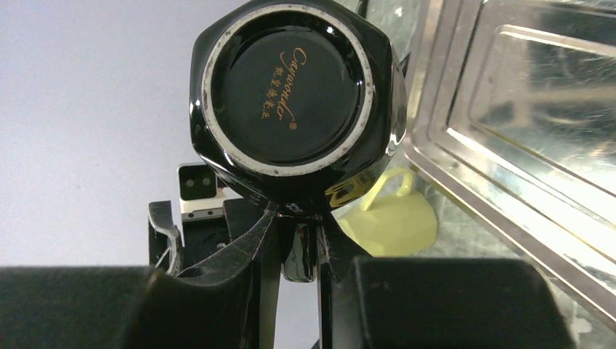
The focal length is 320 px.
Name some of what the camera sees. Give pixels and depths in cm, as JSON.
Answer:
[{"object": "mug", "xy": [290, 102], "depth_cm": 9.4}]

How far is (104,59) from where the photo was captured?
0.552m

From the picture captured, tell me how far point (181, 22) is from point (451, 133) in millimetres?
532

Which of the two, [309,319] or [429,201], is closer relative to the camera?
[429,201]

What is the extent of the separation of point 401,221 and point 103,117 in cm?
54.0

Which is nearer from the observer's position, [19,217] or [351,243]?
[351,243]

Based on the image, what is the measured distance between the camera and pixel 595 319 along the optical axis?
0.247 metres

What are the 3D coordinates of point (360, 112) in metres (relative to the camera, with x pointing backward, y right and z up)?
(-0.092, 0.014, 0.018)

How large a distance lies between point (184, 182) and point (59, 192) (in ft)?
1.179

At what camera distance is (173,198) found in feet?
2.032

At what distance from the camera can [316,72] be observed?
0.310 ft

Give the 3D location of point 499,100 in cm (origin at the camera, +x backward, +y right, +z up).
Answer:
(-27.9, 16.6, 6.4)

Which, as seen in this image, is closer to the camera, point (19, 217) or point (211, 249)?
point (211, 249)

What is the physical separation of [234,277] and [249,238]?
1.46 inches

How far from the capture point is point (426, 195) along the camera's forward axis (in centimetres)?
39.4

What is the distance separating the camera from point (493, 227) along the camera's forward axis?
0.311 meters

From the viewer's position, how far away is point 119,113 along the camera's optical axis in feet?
1.869

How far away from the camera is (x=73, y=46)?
1.749ft
